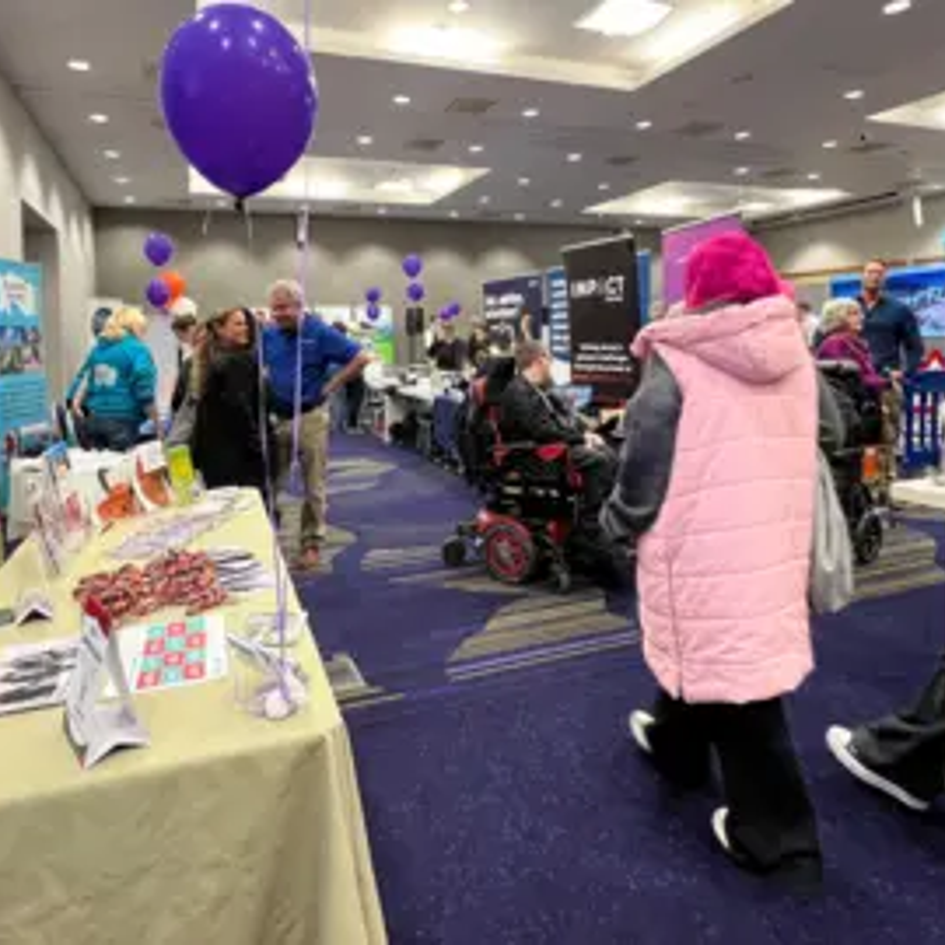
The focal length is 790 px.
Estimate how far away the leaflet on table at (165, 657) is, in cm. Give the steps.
Endpoints: (120, 660), (227, 640)
Actual span ≈ 19.0 cm
Apparent span = sqrt((227 - 120)^2 + (660 - 640)^2) = 109 px
Depth = focal length * actual span / apparent span = 790 * 19.0 / 109 = 137.7 cm
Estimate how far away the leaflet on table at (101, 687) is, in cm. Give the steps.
Endpoints: (88, 607), (133, 749)
Actual span ≈ 20.5 cm
Apparent span = sqrt((133 - 88)^2 + (749 - 607)^2) = 149 px
Depth = focal length * actual span / apparent span = 790 * 20.5 / 149 = 108.7 cm
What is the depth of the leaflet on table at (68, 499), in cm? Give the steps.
Endpoints: (61, 443), (65, 557)
Actual span ≈ 28.9 cm
Apparent span = sqrt((65 - 61)^2 + (557 - 443)^2) = 114 px
Depth = focal length * actual span / apparent span = 790 * 28.9 / 114 = 200.3 cm
